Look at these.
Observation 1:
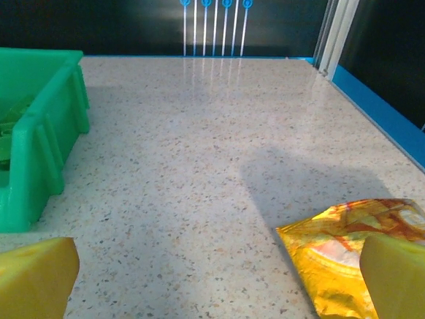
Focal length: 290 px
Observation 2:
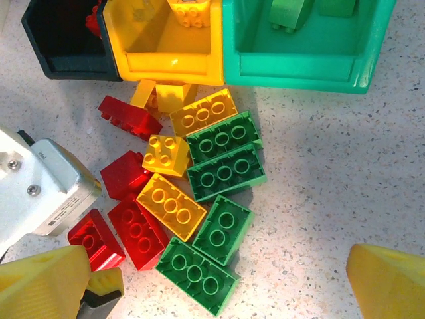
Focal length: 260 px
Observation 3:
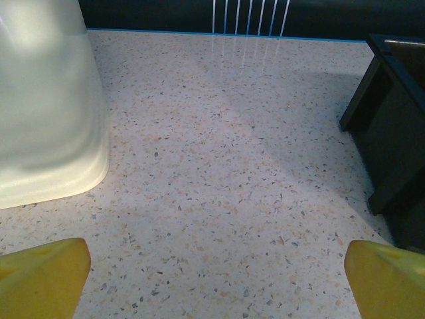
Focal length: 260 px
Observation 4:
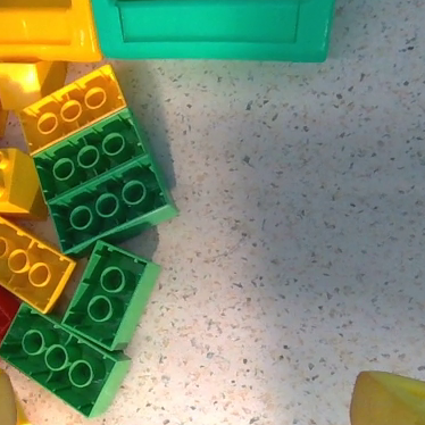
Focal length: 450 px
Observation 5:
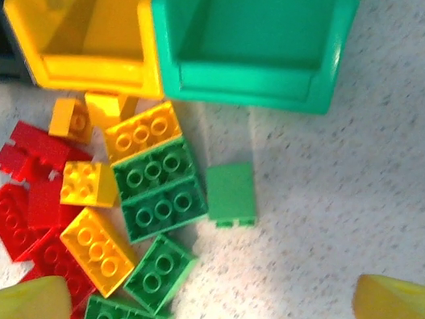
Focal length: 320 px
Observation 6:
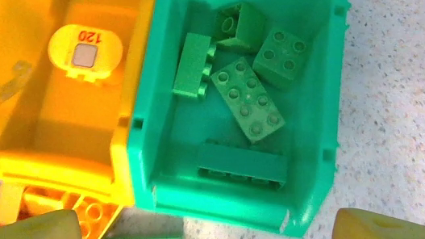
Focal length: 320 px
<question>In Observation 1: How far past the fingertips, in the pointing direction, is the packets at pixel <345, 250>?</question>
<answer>0.067 meters</answer>
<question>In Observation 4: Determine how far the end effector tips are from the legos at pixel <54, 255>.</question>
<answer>0.166 meters</answer>
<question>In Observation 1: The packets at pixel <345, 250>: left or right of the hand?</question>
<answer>right</answer>
